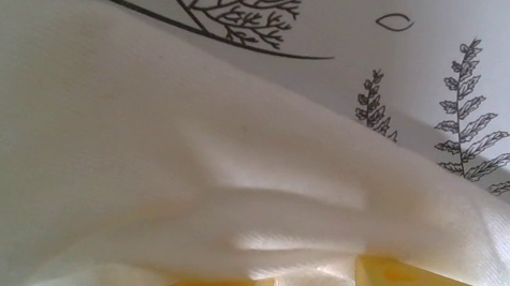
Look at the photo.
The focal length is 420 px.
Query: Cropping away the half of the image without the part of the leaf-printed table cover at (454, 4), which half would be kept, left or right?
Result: Right
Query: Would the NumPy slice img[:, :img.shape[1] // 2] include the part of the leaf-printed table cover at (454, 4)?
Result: No
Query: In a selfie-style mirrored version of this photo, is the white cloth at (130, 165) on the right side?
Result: Yes
